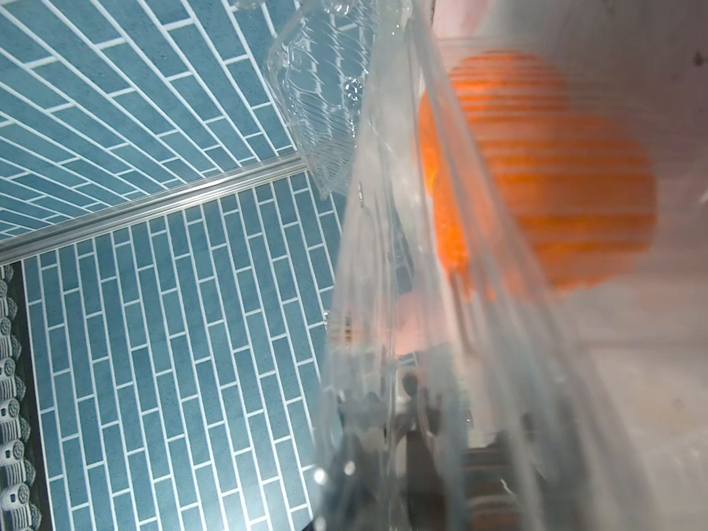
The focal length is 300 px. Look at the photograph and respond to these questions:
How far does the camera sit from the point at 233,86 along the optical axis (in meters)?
0.482

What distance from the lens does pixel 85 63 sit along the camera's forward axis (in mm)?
397

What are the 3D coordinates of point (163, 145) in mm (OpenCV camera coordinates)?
(-330, -195, 553)

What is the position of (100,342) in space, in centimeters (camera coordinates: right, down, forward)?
(-53.3, 15.2, 67.0)

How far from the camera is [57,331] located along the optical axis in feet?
2.238

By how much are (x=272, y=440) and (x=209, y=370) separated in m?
0.187

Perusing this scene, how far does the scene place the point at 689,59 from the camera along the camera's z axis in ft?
0.243

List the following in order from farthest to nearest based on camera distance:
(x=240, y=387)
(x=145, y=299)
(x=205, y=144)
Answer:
(x=145, y=299) → (x=240, y=387) → (x=205, y=144)

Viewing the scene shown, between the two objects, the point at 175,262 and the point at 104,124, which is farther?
the point at 175,262

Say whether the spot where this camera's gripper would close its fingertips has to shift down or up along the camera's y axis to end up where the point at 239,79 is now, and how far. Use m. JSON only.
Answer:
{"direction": "up", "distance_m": 0.315}

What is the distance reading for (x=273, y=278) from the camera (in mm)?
660

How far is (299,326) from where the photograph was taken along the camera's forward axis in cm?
63.7

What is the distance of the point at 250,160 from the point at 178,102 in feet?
0.620

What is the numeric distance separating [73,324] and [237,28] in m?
0.662

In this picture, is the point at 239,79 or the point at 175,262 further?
the point at 175,262

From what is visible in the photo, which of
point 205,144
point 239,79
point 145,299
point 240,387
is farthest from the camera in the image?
point 145,299

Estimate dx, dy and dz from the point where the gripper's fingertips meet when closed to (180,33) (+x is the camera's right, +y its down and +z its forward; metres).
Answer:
(-0.219, -0.319, 0.299)

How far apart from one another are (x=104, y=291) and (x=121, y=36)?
509mm

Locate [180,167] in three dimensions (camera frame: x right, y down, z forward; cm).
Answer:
(-33.7, -18.0, 61.9)

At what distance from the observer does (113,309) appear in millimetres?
679

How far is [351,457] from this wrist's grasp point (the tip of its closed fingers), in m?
0.028

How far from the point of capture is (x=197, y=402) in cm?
63.0

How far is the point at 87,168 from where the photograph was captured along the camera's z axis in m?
0.557

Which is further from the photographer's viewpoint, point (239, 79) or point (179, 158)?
point (179, 158)

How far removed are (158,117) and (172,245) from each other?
10.93 inches

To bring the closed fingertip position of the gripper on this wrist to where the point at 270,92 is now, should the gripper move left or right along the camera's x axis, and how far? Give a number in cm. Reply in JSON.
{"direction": "left", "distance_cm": 14.4}

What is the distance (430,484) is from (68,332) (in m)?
0.873
